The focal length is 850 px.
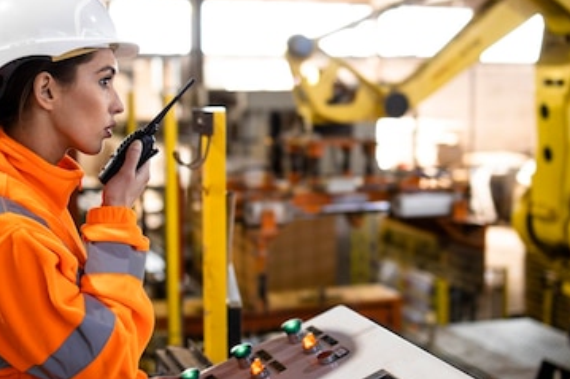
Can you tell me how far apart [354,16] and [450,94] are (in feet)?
9.01

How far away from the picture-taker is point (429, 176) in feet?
24.9

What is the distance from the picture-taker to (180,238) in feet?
22.1

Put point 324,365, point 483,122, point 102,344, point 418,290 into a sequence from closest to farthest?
point 102,344 → point 324,365 → point 418,290 → point 483,122

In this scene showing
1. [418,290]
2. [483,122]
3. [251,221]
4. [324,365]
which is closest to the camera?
[324,365]

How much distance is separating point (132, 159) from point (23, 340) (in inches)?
20.9

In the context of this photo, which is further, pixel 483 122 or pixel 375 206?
pixel 483 122

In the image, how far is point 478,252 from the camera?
838 cm

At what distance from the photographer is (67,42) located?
204cm

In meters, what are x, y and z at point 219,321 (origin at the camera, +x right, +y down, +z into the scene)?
(-0.25, 0.50, 3.23)

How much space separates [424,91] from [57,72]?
357 cm

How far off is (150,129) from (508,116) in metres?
17.5

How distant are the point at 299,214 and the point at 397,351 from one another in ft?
14.9

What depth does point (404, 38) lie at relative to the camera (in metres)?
17.7

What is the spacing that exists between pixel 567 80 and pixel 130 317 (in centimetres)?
437

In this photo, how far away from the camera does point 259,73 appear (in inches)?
701

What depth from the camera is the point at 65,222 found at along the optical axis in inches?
84.1

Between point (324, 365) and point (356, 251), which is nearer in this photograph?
point (324, 365)

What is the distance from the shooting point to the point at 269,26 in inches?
697

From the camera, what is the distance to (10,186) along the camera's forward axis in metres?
1.93

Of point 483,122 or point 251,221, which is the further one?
point 483,122

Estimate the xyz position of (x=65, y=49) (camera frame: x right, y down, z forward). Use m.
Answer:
(-0.53, -0.34, 2.05)

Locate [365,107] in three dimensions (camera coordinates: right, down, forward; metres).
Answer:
(0.51, -0.52, 5.28)
